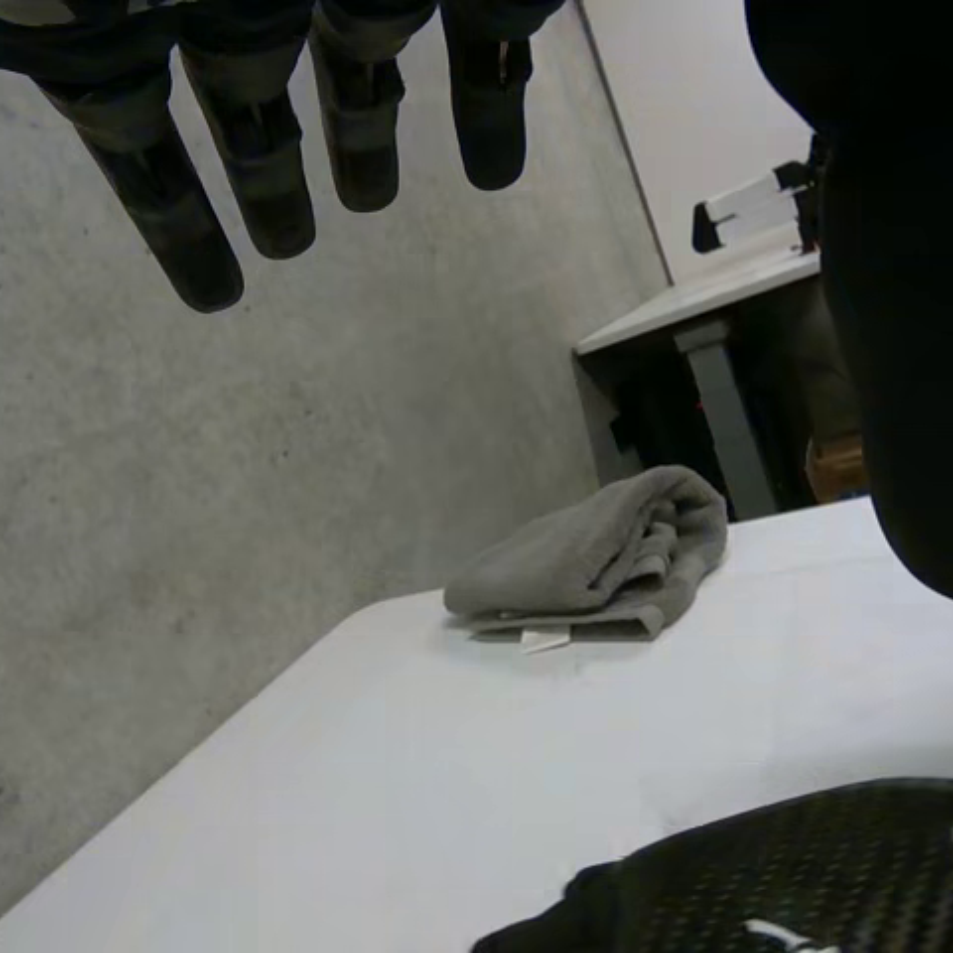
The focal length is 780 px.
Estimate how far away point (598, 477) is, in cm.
176.4
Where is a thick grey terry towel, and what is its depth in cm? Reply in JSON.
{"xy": [616, 564], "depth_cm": 61.9}
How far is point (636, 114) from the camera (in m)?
2.571
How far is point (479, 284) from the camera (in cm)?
146.7
